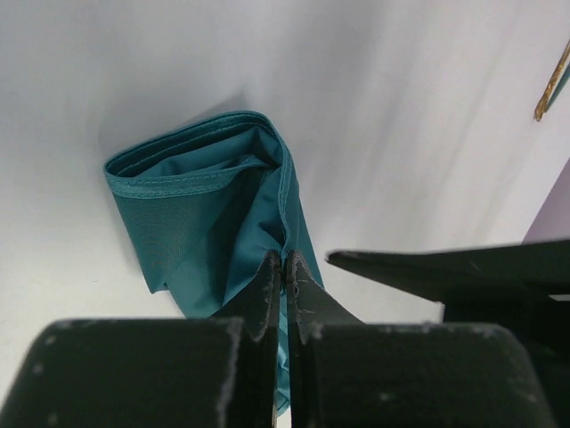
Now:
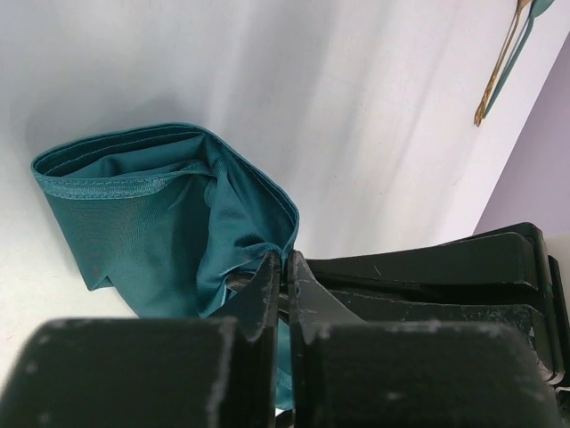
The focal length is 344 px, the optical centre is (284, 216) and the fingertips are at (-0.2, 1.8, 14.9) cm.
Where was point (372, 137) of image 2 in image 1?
[422, 136]
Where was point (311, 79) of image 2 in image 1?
[360, 76]
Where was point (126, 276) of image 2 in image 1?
[181, 276]
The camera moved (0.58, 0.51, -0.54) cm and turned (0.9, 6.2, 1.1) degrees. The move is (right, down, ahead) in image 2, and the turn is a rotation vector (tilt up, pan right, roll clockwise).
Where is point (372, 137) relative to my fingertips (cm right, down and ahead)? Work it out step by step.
Match in image 1: (422, 136)
Lens distortion: small
Corrected for the turn = (422, 136) rotated by (-0.9, -6.2, -1.1) degrees = (379, 142)
Disparity in x = 379 - 372 = 7 px, too small to triangulate
Estimated depth: about 30.3 cm
Right of the camera = (x - centre x) * depth / focal length = (372 - 284) * 30.3 / 344 = 7.8 cm
Down from the camera = (y - centre y) * depth / focal length = (137 - 216) * 30.3 / 344 = -7.0 cm
From the fingertips = (right, down, depth) - fingertips = (7.8, -7.0, 30.3) - (-0.2, 1.8, 14.9) = (8.0, -8.8, 15.4) cm
Between the fingers? no
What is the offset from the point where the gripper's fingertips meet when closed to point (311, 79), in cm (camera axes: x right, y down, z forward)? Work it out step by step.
Match in image 1: (360, 76)
Lens distortion: small
Corrected for the turn = (360, 76) rotated by (-0.9, -6.2, -1.1) degrees = (319, 84)
Disparity in x = 319 - 311 = 8 px, too small to triangulate
Estimated depth: about 22.5 cm
Right of the camera = (x - centre x) * depth / focal length = (311 - 284) * 22.5 / 344 = 1.8 cm
Down from the camera = (y - centre y) * depth / focal length = (79 - 216) * 22.5 / 344 = -9.0 cm
From the fingertips = (right, down, depth) - fingertips = (1.8, -9.0, 22.5) - (-0.2, 1.8, 14.9) = (2.0, -10.8, 7.6) cm
Between the fingers? no
